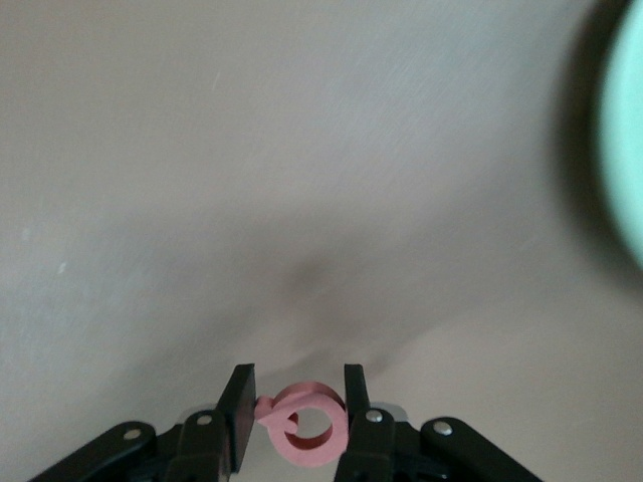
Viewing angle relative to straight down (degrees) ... 9
